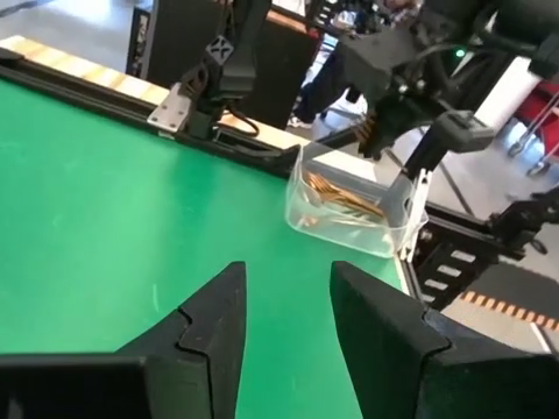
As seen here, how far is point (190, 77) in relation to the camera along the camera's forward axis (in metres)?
0.60

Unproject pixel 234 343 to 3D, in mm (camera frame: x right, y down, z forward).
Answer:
(-10, 29, 79)

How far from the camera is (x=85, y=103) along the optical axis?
1.931ft

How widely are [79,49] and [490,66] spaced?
288.0cm

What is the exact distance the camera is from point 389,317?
0.07 m

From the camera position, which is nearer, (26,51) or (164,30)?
(26,51)

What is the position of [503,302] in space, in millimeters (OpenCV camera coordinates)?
(1142, 474, 1989)

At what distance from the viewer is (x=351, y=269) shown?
0.332ft

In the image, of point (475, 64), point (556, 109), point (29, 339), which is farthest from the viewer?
point (556, 109)

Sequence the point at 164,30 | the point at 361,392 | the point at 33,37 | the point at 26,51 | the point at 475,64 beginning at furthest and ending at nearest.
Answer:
the point at 33,37 → the point at 164,30 → the point at 26,51 → the point at 475,64 → the point at 361,392

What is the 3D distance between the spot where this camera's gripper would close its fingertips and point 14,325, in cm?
31.4

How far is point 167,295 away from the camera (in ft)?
1.28

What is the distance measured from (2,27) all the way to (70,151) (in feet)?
9.17

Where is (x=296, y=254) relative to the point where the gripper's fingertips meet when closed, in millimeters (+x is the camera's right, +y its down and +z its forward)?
(19, 41, 409)

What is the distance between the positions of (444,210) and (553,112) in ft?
13.53

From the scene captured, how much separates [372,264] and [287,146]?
0.29 m

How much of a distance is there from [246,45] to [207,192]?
0.22 m

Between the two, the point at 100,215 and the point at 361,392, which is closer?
the point at 361,392

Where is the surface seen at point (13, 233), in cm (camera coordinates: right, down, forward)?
(-27.8, 2.5, 37.3)

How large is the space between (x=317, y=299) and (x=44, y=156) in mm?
398

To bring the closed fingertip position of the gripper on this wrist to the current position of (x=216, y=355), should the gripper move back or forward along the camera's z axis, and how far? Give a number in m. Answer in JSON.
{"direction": "back", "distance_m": 0.048}

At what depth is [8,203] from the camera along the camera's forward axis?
0.40 meters

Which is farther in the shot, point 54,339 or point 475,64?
point 475,64

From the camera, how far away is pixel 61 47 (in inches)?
100.05

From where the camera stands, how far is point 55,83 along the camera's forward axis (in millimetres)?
613

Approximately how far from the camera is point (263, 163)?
0.65m

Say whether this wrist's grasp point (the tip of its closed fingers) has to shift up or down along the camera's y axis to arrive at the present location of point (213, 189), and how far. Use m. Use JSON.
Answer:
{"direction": "up", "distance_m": 0.050}
